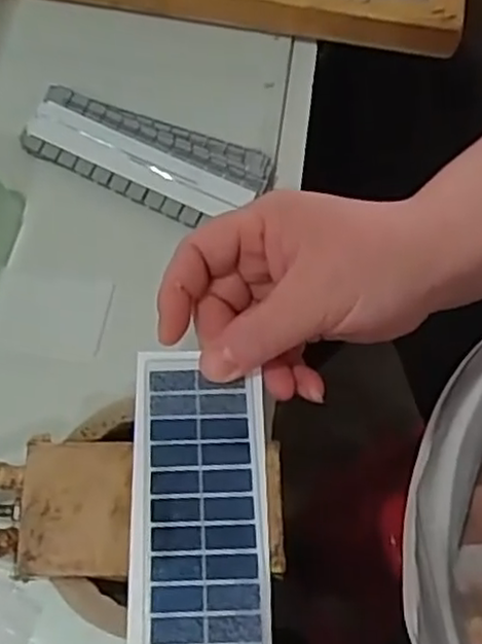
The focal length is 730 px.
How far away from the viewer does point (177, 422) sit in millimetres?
294

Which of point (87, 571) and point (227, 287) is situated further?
point (227, 287)

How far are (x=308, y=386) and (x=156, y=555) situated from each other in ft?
0.300

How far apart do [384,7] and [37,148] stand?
21.4 centimetres

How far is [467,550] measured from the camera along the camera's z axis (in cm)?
33.7

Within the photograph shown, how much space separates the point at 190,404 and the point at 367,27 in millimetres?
259

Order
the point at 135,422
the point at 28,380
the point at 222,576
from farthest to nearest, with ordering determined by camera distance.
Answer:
the point at 28,380, the point at 135,422, the point at 222,576

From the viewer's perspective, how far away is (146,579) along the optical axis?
26.4cm

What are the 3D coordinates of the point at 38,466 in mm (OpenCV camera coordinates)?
(-80, 57, 285)

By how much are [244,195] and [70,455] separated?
0.165 meters

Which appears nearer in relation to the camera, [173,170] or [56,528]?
[56,528]

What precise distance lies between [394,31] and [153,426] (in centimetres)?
27.7

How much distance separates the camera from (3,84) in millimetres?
428

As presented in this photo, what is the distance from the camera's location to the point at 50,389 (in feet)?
1.134

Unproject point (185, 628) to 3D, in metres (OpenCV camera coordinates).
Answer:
(-0.020, 0.109, 0.258)

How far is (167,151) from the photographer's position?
0.391 m

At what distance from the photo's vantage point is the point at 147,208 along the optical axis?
38.6 cm

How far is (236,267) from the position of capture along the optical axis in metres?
0.314

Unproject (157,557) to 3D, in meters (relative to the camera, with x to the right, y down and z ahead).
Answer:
(-0.031, 0.087, 0.268)

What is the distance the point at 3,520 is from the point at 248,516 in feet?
0.314

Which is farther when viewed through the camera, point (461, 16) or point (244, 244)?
point (461, 16)

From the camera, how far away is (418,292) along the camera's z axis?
29.9cm

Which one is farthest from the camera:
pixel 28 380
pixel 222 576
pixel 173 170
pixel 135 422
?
pixel 173 170
